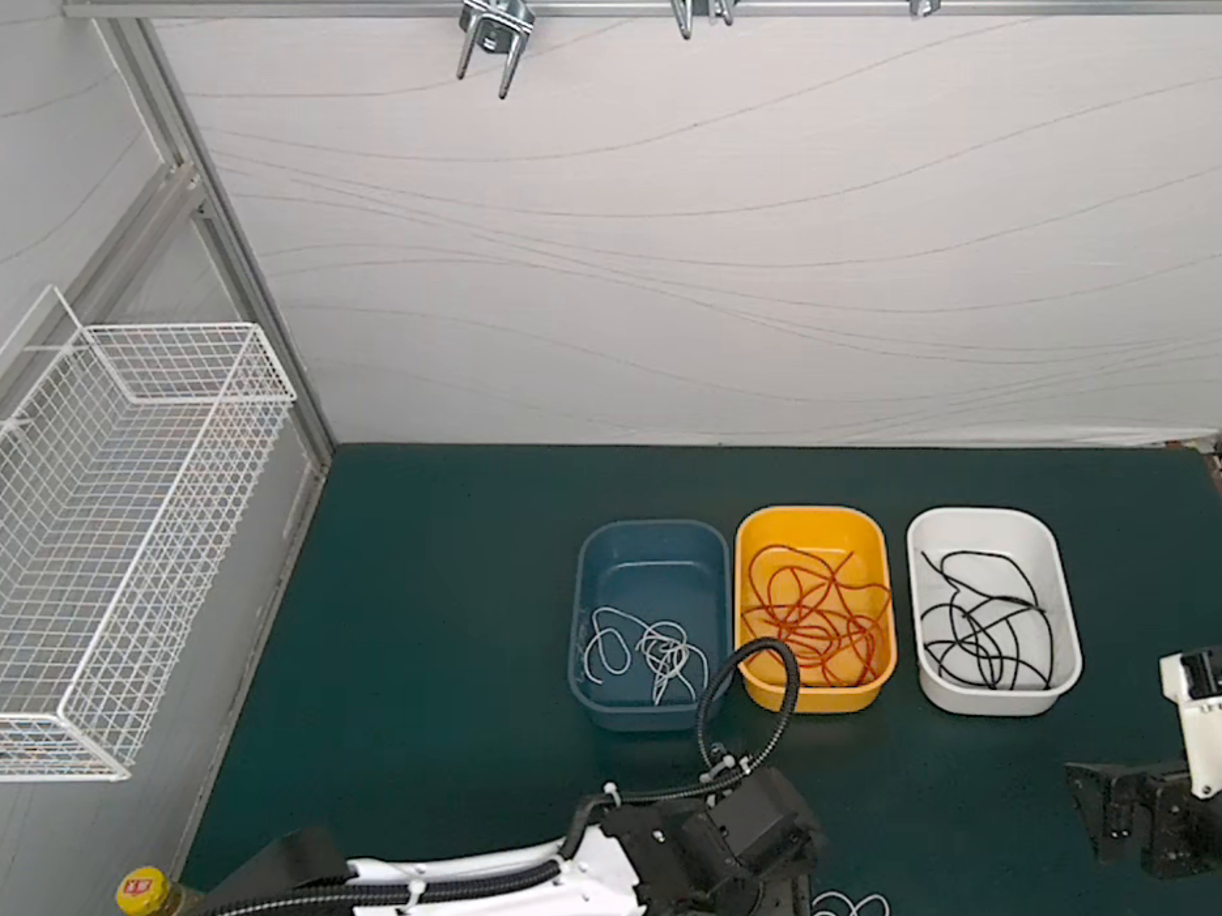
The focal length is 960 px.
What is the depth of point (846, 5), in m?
0.805
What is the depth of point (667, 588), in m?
1.080
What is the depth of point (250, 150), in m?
0.946
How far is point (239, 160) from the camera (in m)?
0.959
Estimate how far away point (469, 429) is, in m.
1.241
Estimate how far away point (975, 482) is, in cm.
122.6
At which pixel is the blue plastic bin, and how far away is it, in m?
(654, 601), 1.082 m
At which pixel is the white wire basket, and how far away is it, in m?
(18, 608), 0.686 m
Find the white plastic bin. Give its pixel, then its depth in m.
(997, 631), 1.048 m
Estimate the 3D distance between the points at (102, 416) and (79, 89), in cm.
29.1
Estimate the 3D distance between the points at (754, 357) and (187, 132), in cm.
62.0
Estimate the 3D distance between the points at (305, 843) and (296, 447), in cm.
87.5
